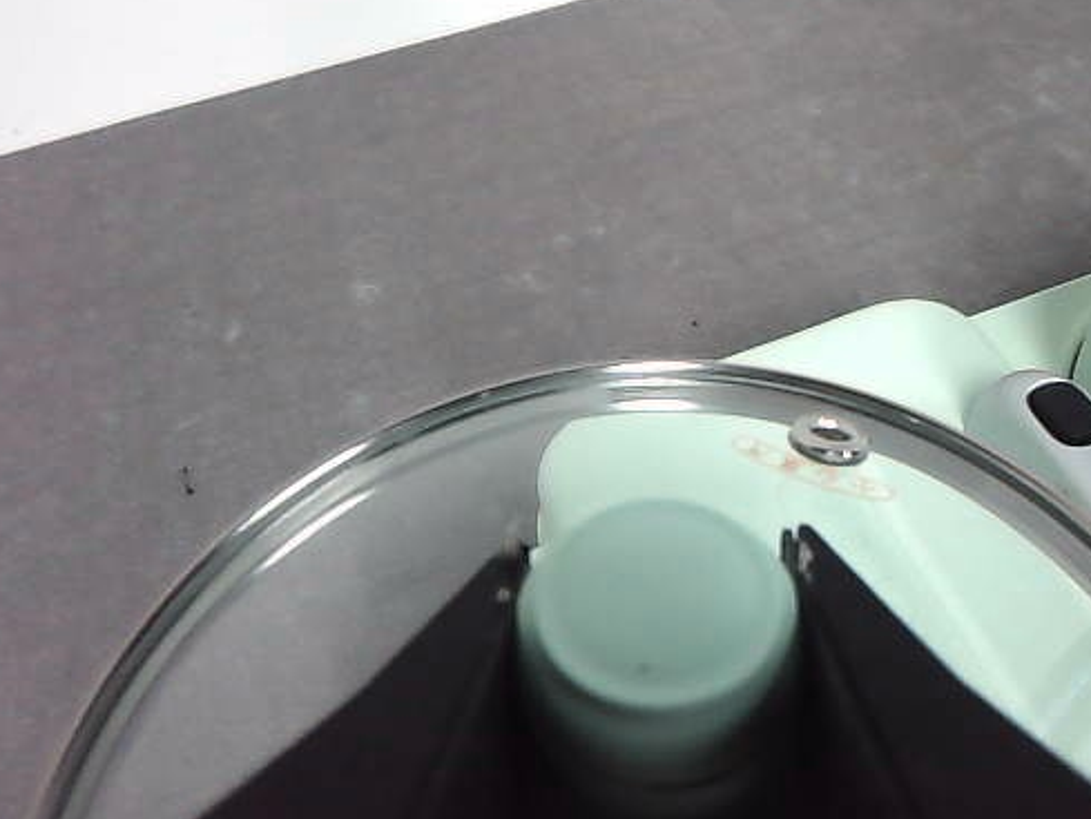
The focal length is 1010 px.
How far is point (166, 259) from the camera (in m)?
0.52
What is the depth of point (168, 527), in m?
0.42
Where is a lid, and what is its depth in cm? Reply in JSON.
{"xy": [333, 574], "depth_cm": 16.0}
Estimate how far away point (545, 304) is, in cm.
49.0
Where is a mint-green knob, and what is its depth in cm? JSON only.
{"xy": [659, 608], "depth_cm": 10.3}
